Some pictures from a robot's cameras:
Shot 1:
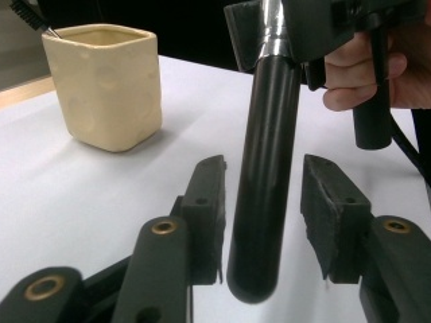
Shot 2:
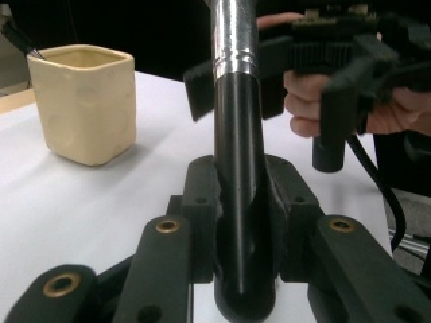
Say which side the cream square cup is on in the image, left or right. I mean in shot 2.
Left
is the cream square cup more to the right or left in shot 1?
Left
